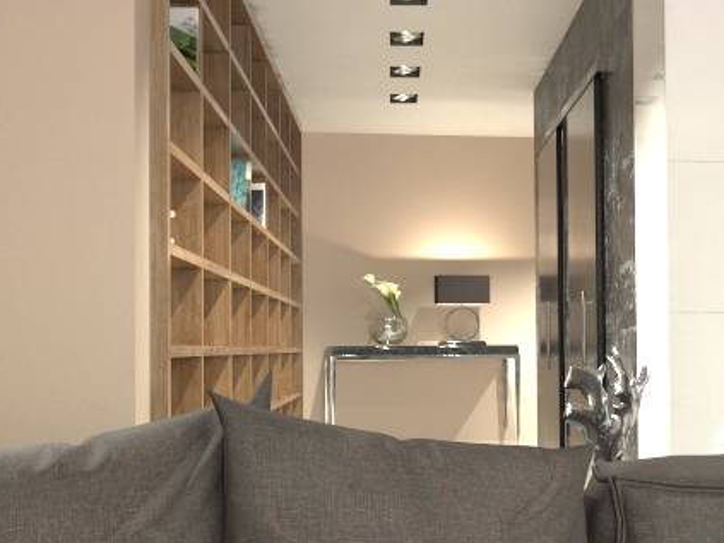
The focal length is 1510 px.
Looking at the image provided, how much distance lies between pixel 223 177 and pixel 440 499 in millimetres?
4841

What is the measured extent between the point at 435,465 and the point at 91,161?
9.01 feet

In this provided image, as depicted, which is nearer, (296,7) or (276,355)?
(296,7)

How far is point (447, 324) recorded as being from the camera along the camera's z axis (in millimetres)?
11357

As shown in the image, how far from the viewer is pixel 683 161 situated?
4.99 m

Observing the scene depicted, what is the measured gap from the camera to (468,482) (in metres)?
1.76

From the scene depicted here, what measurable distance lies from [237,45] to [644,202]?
2.73 meters

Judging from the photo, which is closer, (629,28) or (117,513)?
(117,513)

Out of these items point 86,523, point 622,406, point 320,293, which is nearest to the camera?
point 86,523

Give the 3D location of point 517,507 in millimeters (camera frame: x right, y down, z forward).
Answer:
(184, 279, 1765)

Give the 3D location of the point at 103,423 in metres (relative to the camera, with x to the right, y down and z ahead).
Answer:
(-0.72, 0.43, 4.28)

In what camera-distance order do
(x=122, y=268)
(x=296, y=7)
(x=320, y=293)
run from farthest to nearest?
(x=320, y=293) > (x=296, y=7) > (x=122, y=268)

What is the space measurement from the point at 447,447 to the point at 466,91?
26.5 feet

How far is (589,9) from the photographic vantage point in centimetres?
690

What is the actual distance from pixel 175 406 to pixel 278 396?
3.69m

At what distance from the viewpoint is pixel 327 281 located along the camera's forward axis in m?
11.5

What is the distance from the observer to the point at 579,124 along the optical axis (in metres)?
6.98

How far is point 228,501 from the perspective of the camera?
1712 mm

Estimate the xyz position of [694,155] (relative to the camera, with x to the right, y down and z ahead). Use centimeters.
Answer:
(112, -39, 500)

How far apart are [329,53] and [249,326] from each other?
192 centimetres

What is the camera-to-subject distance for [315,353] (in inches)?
453

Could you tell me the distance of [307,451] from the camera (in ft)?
5.63

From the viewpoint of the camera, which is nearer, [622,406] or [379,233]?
[622,406]
